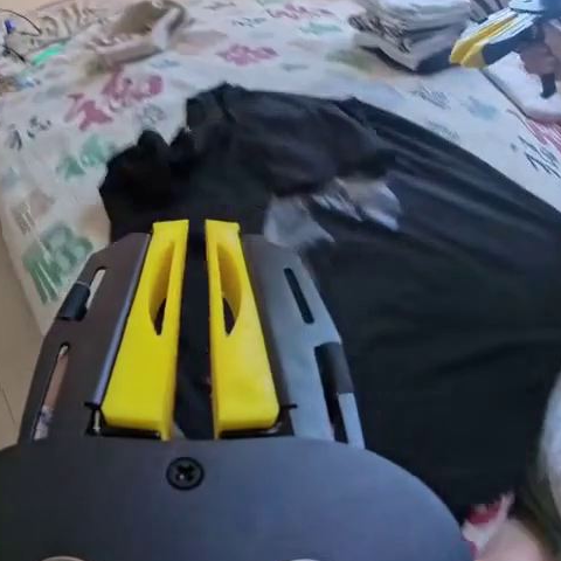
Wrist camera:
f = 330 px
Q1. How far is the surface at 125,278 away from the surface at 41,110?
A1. Approximately 73.1 cm.

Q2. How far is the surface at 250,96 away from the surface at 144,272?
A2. Approximately 50.3 cm.

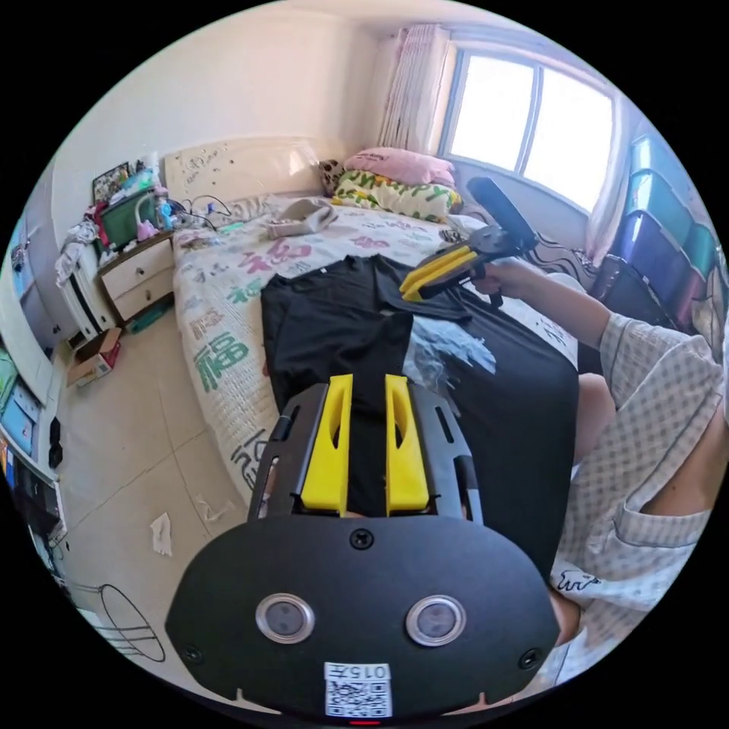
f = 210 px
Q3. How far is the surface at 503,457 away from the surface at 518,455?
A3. Approximately 2.8 cm.

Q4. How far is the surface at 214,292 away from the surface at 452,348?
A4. Approximately 54.2 cm.

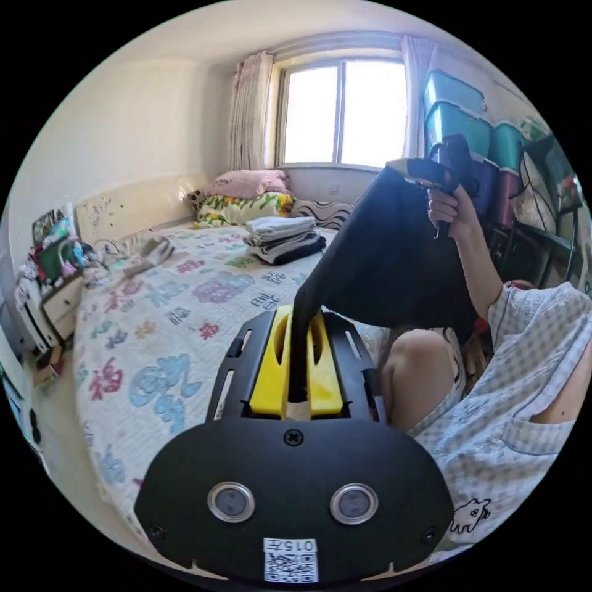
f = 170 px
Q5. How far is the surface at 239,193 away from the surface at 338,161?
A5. Approximately 106.3 cm.

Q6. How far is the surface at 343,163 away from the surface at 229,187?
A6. Approximately 114.3 cm.

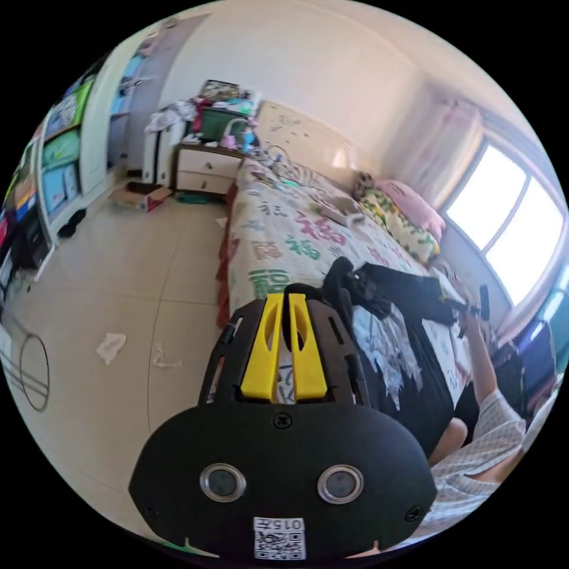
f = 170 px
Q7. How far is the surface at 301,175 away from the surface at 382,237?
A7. Approximately 79.3 cm.

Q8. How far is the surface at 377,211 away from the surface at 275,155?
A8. Approximately 106.9 cm.

